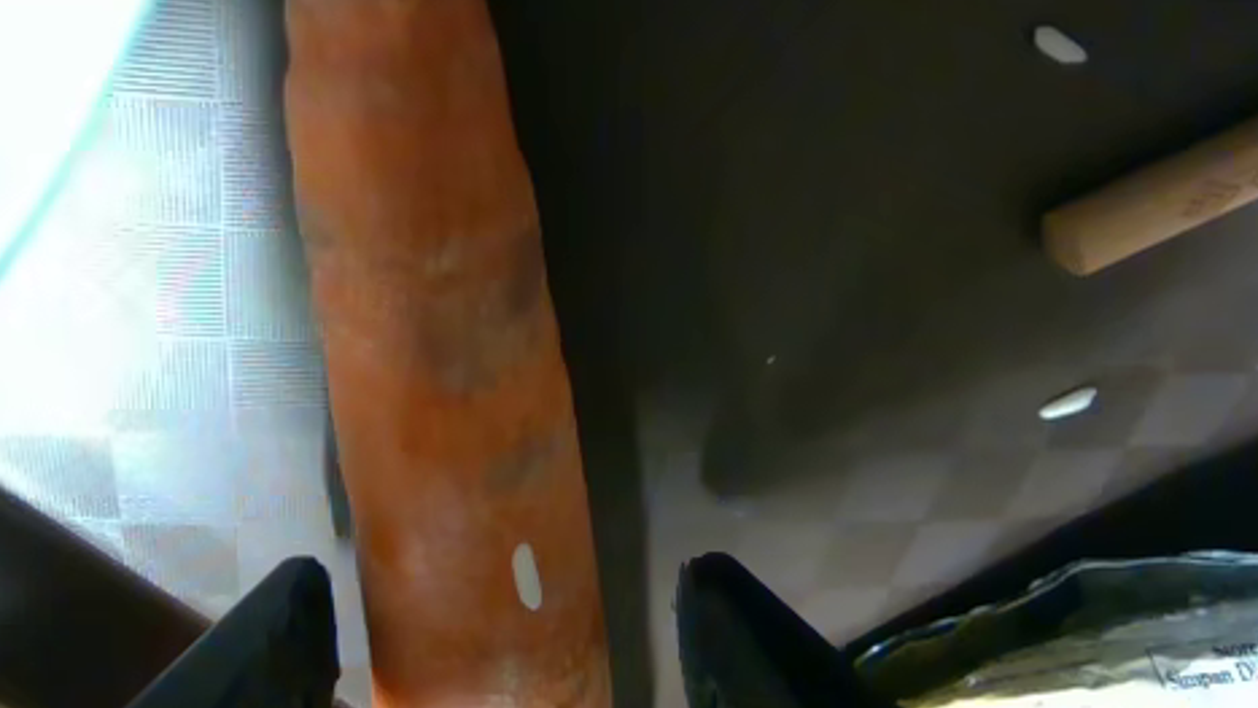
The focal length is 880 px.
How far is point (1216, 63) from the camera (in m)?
0.09
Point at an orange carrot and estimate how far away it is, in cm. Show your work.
Pixel: (456, 434)
Edges: (322, 325), (546, 293)
Apparent size = √((546 - 322)² + (325 - 293)²) = 226 px
Physical size ≈ 2.1 cm
Distance from the camera = focal length · physical size / apparent size = 880 · 2.1 / 226 = 8.2 cm
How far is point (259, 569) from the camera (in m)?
0.10
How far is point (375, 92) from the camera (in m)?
0.07
